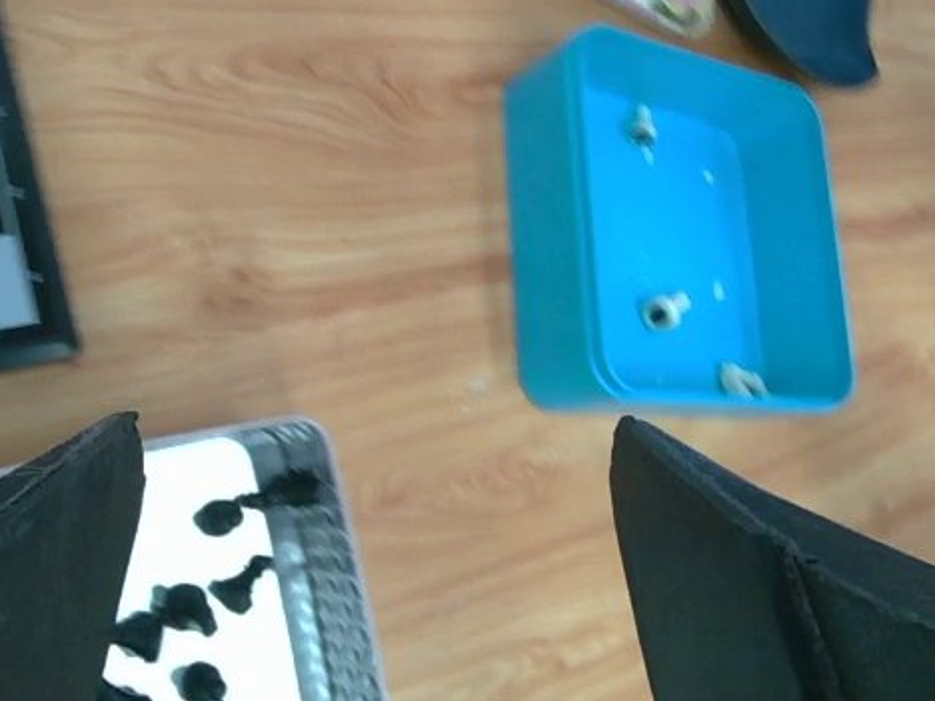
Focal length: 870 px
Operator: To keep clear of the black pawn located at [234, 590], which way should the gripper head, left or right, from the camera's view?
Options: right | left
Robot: right
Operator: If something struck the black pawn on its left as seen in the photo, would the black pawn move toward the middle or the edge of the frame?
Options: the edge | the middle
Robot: the middle
